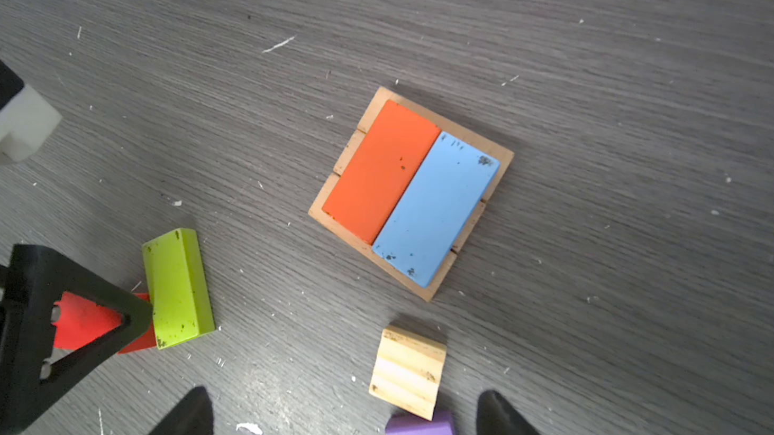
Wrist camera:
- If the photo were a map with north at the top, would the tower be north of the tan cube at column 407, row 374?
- Yes
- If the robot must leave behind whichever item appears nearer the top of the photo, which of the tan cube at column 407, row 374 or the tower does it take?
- The tan cube
